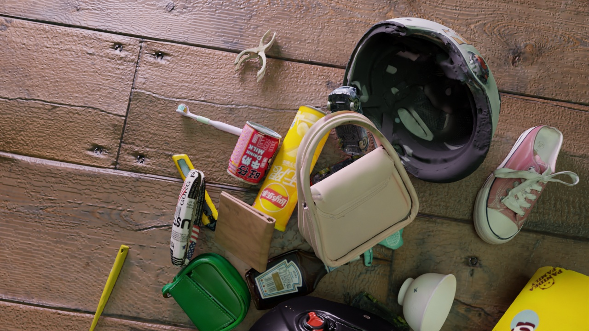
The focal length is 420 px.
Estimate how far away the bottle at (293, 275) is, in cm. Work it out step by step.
Edge pixels: (252, 299), (330, 269)
Physical size across the line of sight ≈ 14.4 cm
Apparent size = √((330 − 252)² + (299 − 269)²) = 84 px
Depth = focal length × physical size ÷ apparent size = 420 × 14.4 ÷ 84 = 72.0 cm
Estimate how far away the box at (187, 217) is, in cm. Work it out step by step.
Edge pixels: (196, 169), (179, 266)
Physical size across the line of sight ≈ 16.4 cm
Apparent size = √((196 − 179)² + (266 − 169)²) = 98 px
Depth = focal length × physical size ÷ apparent size = 420 × 16.4 ÷ 98 = 70.3 cm
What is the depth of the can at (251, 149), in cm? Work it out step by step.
Edge pixels: (265, 126), (240, 180)
Physical size across the line of sight ≈ 10.2 cm
Apparent size = √((265 − 240)² + (180 − 126)²) = 60 px
Depth = focal length × physical size ÷ apparent size = 420 × 10.2 ÷ 60 = 71.4 cm
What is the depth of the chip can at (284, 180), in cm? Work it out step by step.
Edge pixels: (319, 109), (269, 215)
Physical size across the line of sight ≈ 20.3 cm
Apparent size = √((319 − 269)² + (215 − 109)²) = 117 px
Depth = focal length × physical size ÷ apparent size = 420 × 20.3 ÷ 117 = 72.9 cm
